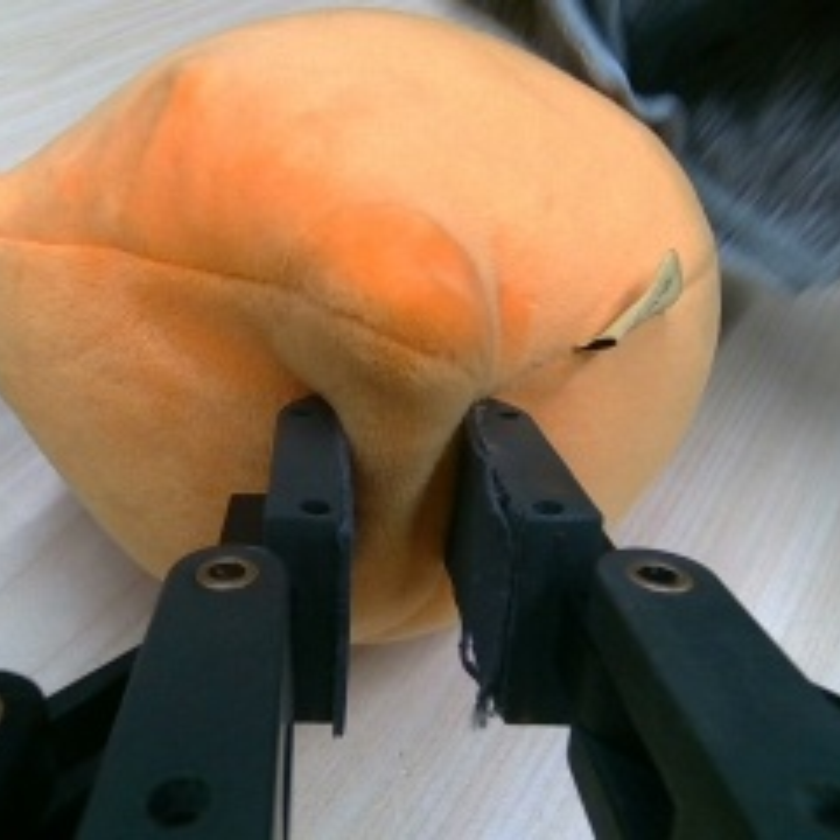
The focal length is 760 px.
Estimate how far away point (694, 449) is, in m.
0.22
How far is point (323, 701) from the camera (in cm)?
7.9
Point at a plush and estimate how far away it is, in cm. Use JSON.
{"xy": [323, 218], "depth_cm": 9.5}
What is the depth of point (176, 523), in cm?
12.1
